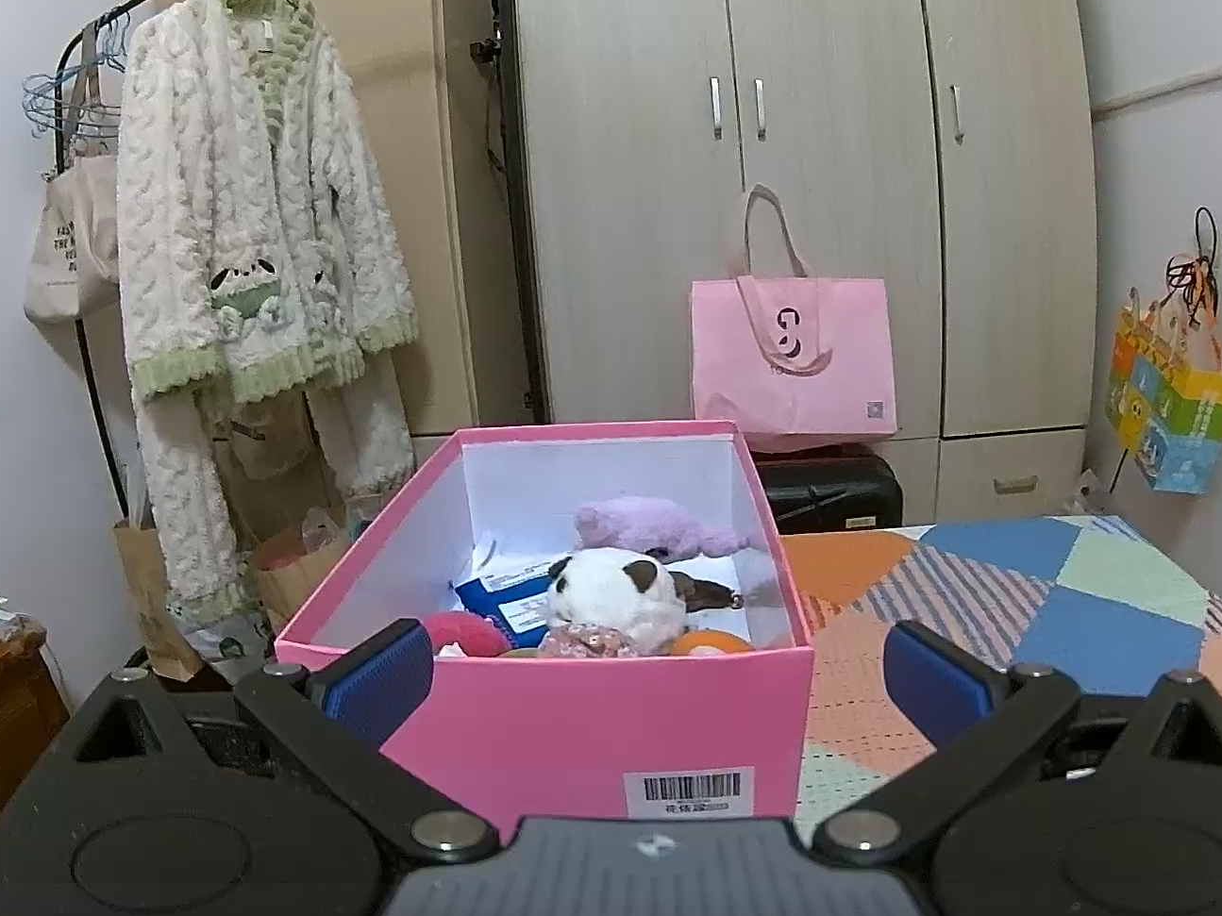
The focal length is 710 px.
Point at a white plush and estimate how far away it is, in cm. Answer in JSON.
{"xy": [593, 588], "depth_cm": 37.0}
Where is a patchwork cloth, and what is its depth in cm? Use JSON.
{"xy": [1079, 596], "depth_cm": 43.6}
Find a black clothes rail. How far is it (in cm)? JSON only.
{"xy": [503, 56], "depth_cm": 108.7}
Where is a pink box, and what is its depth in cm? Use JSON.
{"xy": [513, 737], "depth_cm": 24.7}
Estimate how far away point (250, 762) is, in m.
0.079
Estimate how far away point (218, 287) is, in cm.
81.5
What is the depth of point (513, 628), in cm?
42.7
